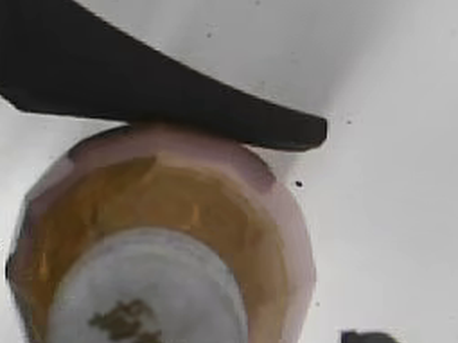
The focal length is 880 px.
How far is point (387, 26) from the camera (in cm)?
32.8
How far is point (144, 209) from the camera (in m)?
0.16
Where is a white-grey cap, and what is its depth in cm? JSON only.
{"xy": [148, 334], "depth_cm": 12.2}
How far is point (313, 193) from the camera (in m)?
0.34
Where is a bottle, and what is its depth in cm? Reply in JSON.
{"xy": [158, 270], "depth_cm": 12.3}
